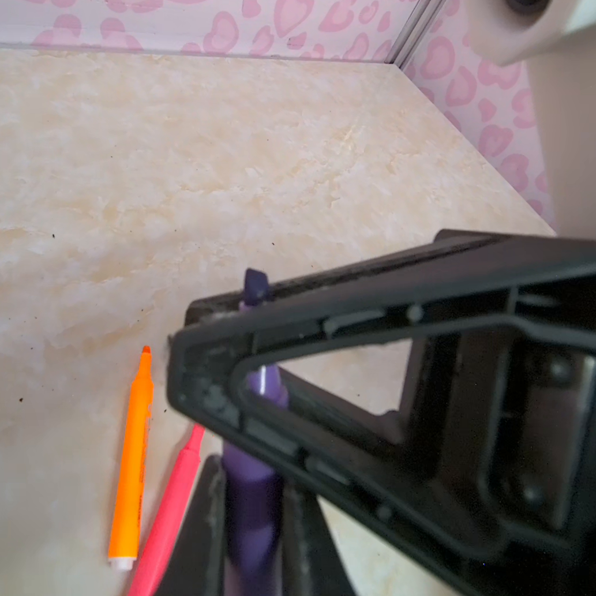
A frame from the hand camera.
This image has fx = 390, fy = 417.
(1) In camera terms, the target is the pink highlighter located at 175,498: what left/right, up/down and forward/back move should the purple pen located at 252,479 make to get there?
Solution: Left by 46 mm; down by 93 mm; forward by 153 mm.
(2) right or left: where does the orange highlighter located at 133,474 have to go to get to the purple pen located at 252,479?
Solution: Right.
(3) Looking at the orange highlighter located at 133,474, would the purple pen located at 252,479 have to come closer to the camera or go farther from it to end up there?
Solution: Farther.
